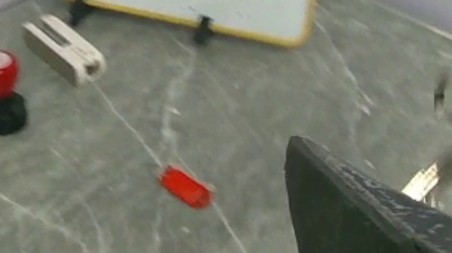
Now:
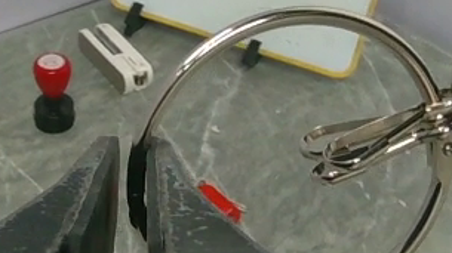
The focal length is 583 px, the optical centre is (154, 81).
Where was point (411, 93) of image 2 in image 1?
[365, 54]
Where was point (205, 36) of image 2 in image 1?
[154, 18]
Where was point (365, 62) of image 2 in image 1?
[317, 28]
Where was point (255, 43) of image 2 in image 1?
[206, 20]
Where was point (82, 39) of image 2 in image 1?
[27, 33]
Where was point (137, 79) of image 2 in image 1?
[89, 69]
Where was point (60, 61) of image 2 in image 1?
[6, 59]
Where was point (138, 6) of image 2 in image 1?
out of view
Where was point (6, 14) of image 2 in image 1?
out of view
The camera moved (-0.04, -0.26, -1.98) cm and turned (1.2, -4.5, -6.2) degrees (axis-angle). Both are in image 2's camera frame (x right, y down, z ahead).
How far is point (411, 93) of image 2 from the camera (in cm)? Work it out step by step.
Match in image 1: (365, 54)
Lens distortion: small
With the camera's turn undone = (365, 54) rotated by (-1.2, 4.5, 6.2) degrees = (419, 92)
Disparity in x = 419 - 411 = 8 px, too small to triangulate
Estimated depth ≈ 66.1 cm
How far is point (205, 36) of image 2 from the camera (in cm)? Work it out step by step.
Match in image 1: (154, 18)
Lens distortion: small
With the camera's turn undone = (154, 18) rotated by (-1.2, 4.5, 6.2) degrees = (206, 33)
Disparity in y = 33 - 36 = -3 px, too small to triangulate
Estimated depth ≈ 67.9 cm
